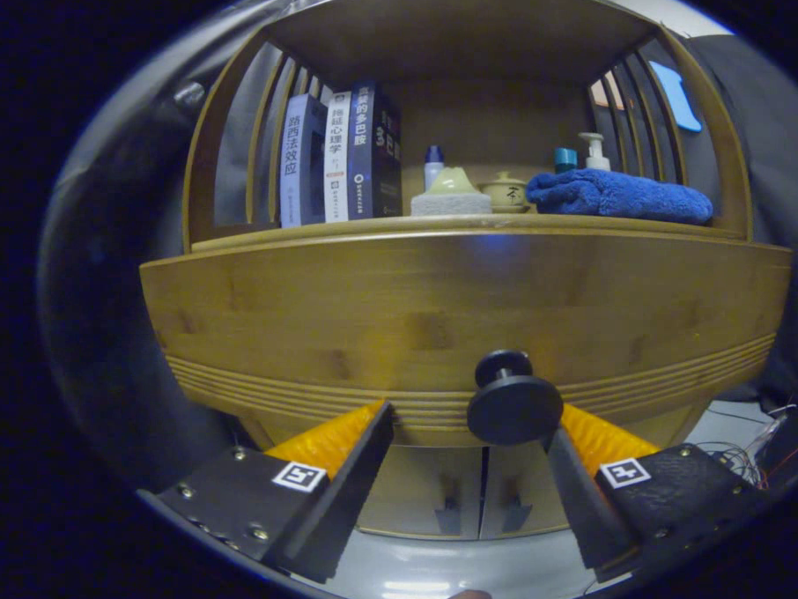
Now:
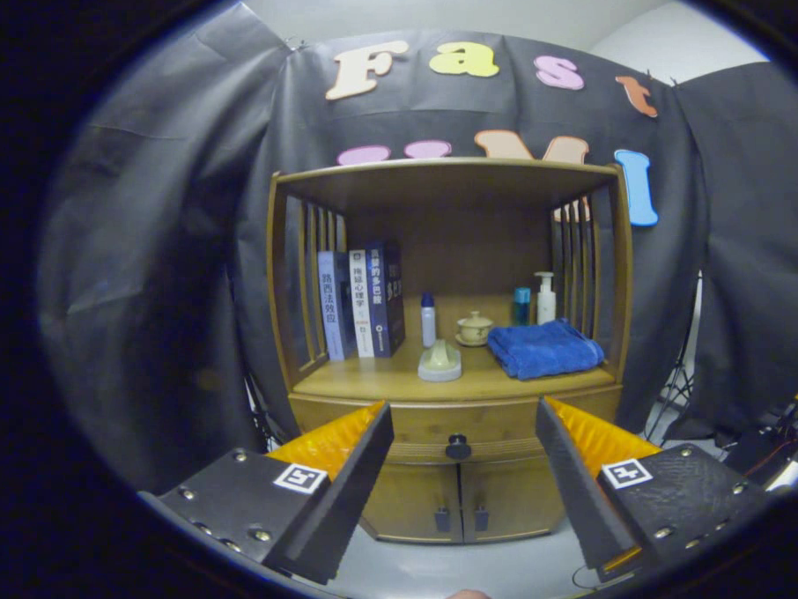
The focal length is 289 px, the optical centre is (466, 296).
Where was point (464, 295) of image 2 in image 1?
[484, 164]
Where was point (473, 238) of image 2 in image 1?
[494, 104]
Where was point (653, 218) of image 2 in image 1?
[697, 126]
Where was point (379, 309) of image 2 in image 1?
[361, 153]
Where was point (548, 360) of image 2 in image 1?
[642, 193]
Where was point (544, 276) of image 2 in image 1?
[593, 137]
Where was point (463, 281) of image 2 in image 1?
[482, 150]
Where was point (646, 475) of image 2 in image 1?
on the gripper
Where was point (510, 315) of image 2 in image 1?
hidden
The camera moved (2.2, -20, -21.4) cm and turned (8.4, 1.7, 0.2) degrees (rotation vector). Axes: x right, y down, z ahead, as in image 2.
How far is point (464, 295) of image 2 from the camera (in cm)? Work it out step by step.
Same point in image 1: (484, 164)
Lens distortion: too large to triangulate
Depth by eye ≈ 74.4 cm
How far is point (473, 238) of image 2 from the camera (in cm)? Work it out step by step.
Same point in image 1: (494, 104)
Lens distortion: too large to triangulate
Depth by eye ≈ 73.0 cm
